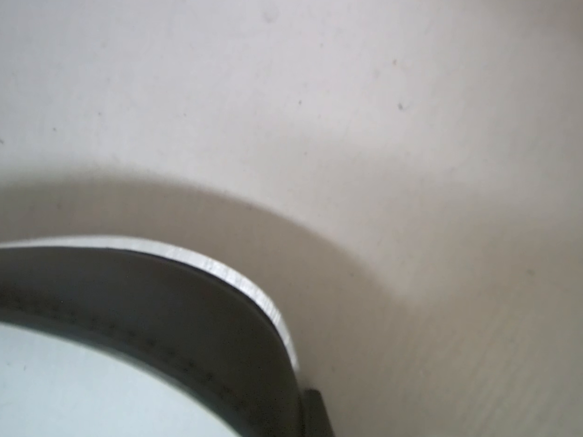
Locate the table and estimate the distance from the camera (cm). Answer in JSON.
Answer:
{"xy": [372, 79], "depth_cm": 8.3}

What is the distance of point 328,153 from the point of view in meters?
0.086

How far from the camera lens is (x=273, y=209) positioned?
0.294 feet

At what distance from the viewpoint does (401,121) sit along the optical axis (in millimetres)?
84

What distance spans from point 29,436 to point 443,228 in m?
0.155

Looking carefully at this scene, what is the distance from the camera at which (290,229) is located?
0.091 meters

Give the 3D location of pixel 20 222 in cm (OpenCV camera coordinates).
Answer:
(-8.6, 0.1, 9.9)

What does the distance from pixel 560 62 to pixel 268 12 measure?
0.073 meters

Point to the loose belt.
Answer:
(179, 306)

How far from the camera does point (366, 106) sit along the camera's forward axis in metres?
0.084

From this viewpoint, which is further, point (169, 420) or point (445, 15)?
point (169, 420)

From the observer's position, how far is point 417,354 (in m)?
0.093

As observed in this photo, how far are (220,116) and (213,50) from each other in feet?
0.052

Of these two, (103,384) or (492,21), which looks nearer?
(492,21)

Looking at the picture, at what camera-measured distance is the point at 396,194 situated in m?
0.086

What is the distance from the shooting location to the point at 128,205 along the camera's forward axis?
0.308ft

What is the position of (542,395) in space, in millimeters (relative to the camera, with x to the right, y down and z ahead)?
(74, 48, 90)

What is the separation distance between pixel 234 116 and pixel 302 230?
0.114ft
